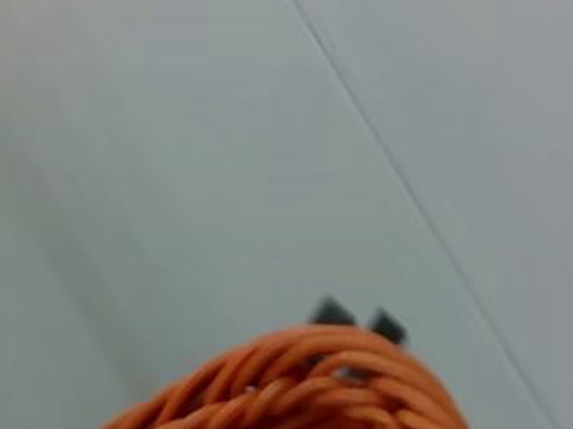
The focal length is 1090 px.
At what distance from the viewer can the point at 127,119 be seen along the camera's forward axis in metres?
0.871

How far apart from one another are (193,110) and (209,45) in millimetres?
56

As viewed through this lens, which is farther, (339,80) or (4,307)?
(4,307)

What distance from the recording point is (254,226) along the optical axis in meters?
0.795

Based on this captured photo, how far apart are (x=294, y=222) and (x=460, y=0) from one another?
0.695 feet

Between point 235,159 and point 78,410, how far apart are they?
355mm

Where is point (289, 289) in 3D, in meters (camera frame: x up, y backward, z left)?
(-0.054, -0.787, -0.002)

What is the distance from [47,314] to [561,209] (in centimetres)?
57.4

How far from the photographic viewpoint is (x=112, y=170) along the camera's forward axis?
90.7cm

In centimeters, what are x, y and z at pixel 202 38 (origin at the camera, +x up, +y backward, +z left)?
(12.4, -77.8, 5.9)

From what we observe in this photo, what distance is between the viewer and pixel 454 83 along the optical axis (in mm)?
636

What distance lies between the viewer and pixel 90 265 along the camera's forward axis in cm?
97.4

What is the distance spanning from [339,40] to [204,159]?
0.562 feet

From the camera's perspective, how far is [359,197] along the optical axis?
0.713m

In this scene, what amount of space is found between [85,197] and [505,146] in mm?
443

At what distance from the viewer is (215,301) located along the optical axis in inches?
33.66

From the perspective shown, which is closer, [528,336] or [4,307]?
[528,336]

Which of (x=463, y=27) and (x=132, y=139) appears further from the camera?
(x=132, y=139)

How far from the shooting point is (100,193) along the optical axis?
0.930 m

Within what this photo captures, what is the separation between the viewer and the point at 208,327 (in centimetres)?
87.2

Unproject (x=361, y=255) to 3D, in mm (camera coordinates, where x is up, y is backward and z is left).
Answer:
(-27, -726, -50)
